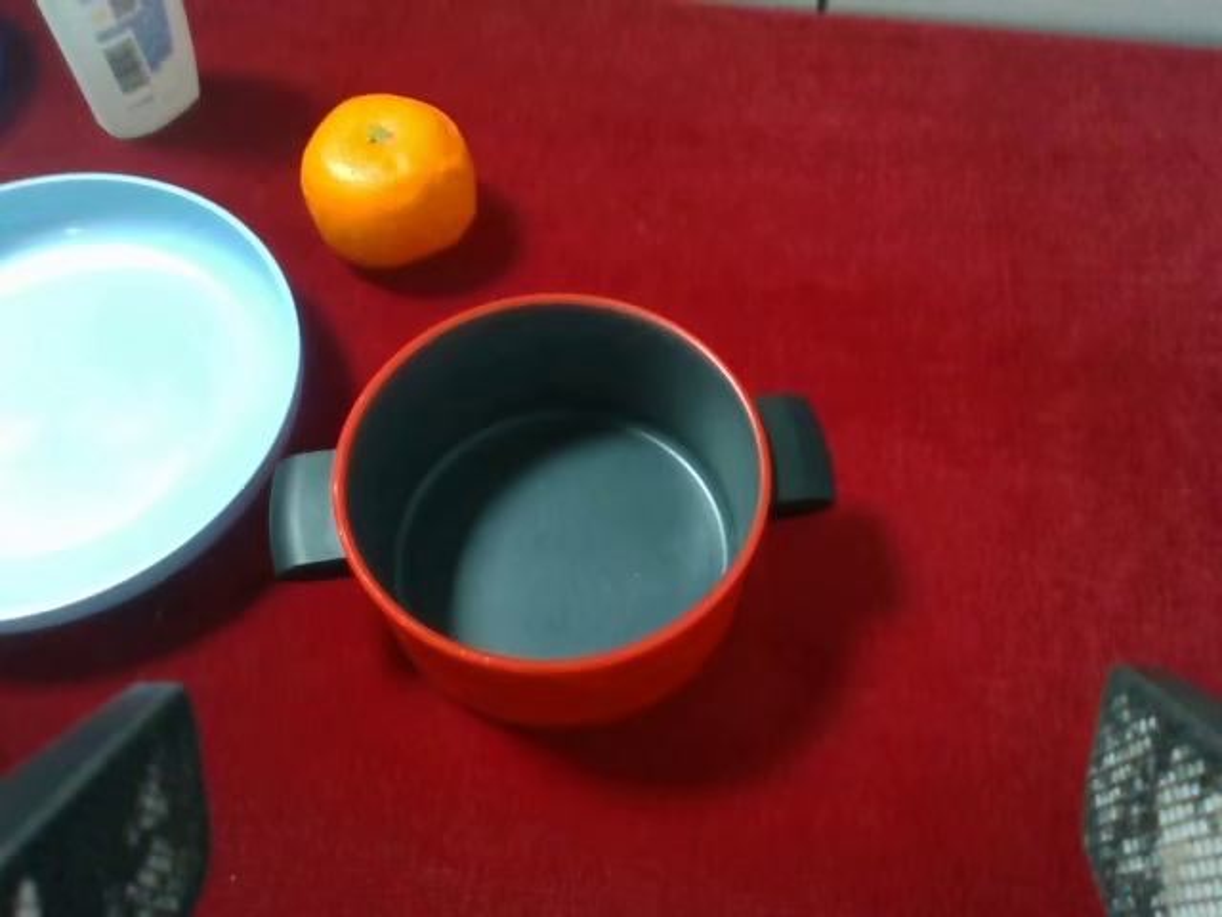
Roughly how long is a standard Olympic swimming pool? 50 metres
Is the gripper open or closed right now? The gripper is open, with its two fingers far apart.
How wide should I open the fingers to get around the pot at (x=556, y=694), in centimeters? No need to be exact. Reply in plain English. 15 cm, roughly.
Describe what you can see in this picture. An empty red pot with dark handles sits on a red cloth beside a light blue dish, an orange citrus fruit and part of a white container with a barcode, with gripper fingers at the lower corners.
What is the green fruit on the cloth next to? The fruit is orange rather than green, and it sits near a light blue dish and a pot.
